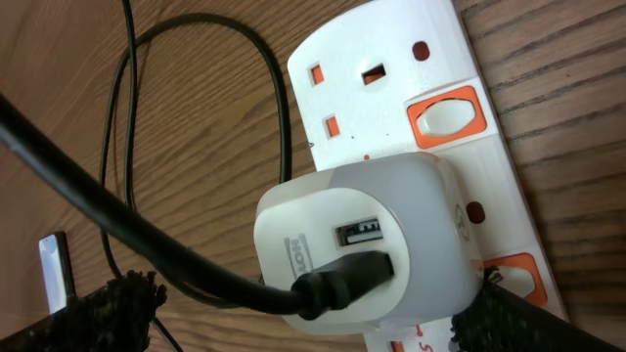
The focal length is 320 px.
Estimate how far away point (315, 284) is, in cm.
6.4
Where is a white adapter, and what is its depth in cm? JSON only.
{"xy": [411, 204], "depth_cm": 7.7}
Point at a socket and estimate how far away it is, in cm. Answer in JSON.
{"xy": [392, 59], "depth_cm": 10.8}
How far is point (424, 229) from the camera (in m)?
0.075
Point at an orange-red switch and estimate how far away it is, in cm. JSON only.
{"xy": [449, 116], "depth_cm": 10.1}
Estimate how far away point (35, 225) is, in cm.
43.8
